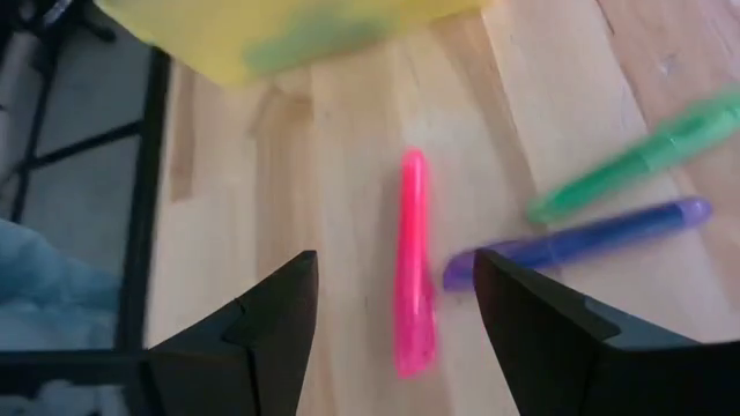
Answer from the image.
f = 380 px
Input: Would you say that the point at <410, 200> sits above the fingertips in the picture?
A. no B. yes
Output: B. yes
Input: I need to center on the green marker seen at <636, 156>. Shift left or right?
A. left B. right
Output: B. right
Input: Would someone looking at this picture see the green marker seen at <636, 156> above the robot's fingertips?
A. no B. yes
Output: B. yes
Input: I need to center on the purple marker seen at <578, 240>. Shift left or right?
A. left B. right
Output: B. right
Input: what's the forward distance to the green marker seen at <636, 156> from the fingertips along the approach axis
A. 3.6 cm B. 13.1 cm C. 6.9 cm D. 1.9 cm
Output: A. 3.6 cm
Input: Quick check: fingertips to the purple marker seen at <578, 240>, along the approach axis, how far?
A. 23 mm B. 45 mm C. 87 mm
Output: A. 23 mm
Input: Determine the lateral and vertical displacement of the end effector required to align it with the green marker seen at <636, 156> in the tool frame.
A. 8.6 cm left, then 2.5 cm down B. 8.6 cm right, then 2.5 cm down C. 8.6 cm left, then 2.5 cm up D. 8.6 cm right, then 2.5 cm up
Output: D. 8.6 cm right, then 2.5 cm up
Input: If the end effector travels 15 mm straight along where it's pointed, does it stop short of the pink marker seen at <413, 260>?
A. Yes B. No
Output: A. Yes
